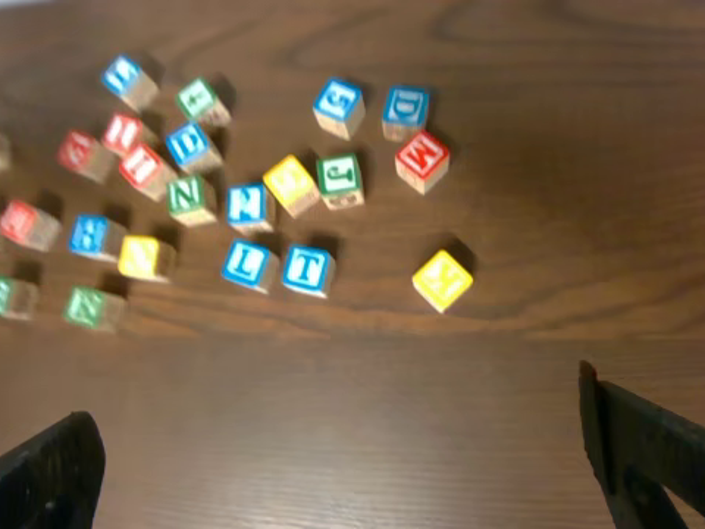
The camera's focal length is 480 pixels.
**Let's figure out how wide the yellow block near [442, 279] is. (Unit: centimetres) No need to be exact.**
3 centimetres

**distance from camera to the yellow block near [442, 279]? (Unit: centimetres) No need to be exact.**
33 centimetres

